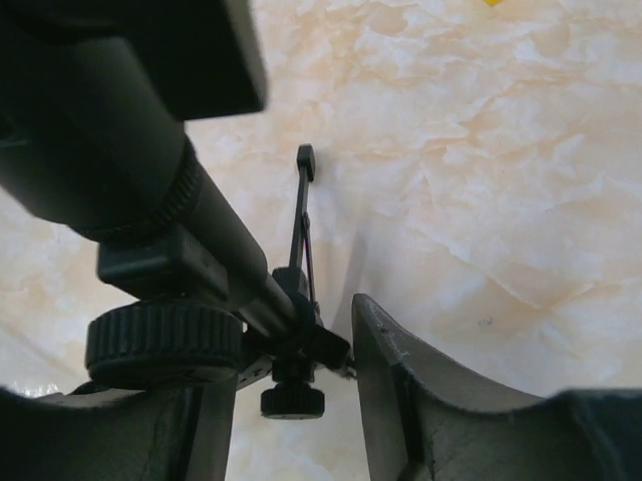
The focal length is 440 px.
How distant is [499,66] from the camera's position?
0.827ft

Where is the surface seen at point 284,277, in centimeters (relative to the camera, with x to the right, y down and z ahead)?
(-1.5, 1.5, 17.2)

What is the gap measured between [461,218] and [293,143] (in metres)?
0.107

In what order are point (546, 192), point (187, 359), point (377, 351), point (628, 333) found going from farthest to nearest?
point (546, 192) > point (628, 333) > point (377, 351) > point (187, 359)

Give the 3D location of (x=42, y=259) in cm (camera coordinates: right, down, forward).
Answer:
(-17.3, 1.2, 26.4)

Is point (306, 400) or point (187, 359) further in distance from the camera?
point (306, 400)

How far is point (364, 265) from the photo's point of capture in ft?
0.727

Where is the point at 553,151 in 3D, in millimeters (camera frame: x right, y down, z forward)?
(119, -46, 225)

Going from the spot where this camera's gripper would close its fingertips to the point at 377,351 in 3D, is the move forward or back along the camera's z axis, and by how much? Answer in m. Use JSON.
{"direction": "back", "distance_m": 0.041}

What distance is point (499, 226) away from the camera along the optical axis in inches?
8.47

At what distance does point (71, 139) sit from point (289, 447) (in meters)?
0.174

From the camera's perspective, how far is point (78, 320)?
242 millimetres

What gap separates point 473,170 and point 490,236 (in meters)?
0.038

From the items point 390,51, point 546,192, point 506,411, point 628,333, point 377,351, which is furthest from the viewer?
point 390,51

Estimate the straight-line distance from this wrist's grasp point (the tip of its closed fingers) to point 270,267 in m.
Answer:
0.086

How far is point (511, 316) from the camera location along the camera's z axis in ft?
0.650

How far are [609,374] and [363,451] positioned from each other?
10.8 cm

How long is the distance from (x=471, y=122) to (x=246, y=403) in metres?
0.189

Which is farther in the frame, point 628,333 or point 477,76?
point 477,76

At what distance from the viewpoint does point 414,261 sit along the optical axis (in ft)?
0.712

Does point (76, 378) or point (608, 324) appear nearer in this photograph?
point (608, 324)

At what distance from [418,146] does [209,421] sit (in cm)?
19.0

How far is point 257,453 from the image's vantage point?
196 mm

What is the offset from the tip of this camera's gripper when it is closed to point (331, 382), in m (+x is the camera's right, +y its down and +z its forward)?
(0.013, 0.045, 0.053)

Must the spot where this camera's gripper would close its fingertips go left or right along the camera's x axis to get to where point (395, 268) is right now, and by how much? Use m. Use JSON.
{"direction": "right", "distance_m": 0.045}

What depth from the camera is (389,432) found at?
0.095m

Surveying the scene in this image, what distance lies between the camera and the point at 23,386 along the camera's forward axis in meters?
0.232
